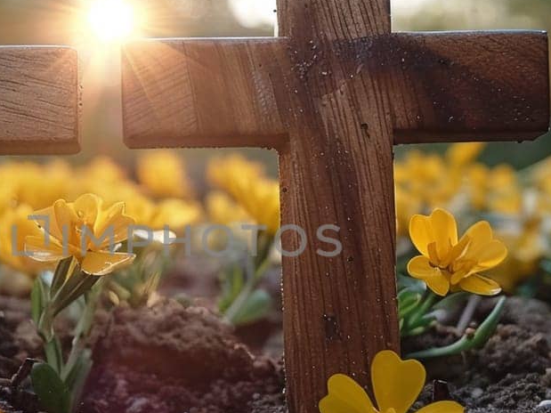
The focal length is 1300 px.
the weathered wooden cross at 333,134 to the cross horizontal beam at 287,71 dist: 22 mm
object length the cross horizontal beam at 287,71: 116 mm
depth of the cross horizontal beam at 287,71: 359 mm
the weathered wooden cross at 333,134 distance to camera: 358 mm
